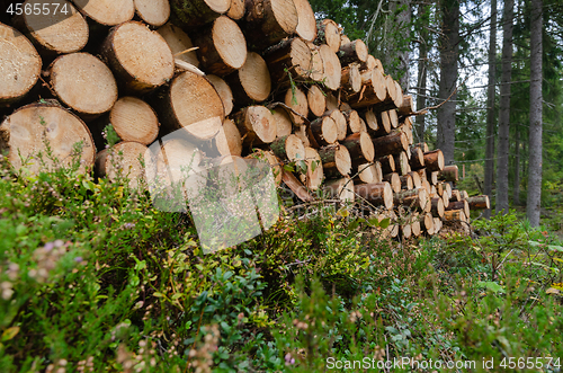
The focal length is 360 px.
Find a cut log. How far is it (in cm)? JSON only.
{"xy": [137, 58], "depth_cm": 130.9}
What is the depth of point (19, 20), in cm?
113.1
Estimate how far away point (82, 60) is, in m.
1.231
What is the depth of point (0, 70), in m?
1.068
